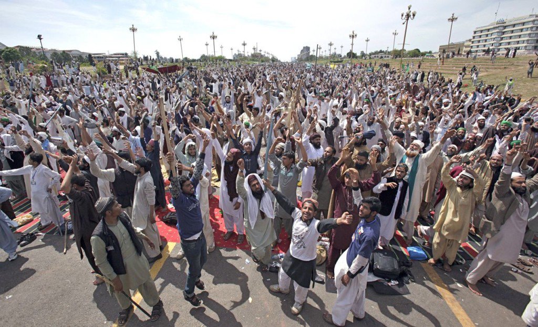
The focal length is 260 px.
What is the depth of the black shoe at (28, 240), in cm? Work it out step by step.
Edge pixels: (17, 244), (36, 235)
Physical size across the view ≈ 39.9 cm
Size in the image = sqrt((36 - 17)^2 + (244 - 235)^2) = 21 px
Distance = focal length * physical size / size in the image = 260 * 39.9 / 21 = 494.0 cm
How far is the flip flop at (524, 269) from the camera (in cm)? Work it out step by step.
Edge pixels: (511, 266), (533, 270)
Physical size across the view ≈ 37.1 cm
Size in the image = sqrt((533 - 511)^2 + (270 - 266)^2) = 22 px
Distance = focal length * physical size / size in the image = 260 * 37.1 / 22 = 438.5 cm
